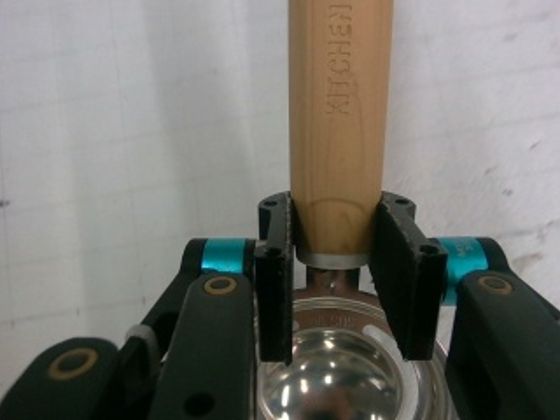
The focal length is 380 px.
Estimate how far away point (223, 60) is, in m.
0.15
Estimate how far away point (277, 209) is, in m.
0.10
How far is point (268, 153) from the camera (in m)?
0.14
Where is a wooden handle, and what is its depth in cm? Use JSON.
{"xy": [338, 28], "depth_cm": 8.8}
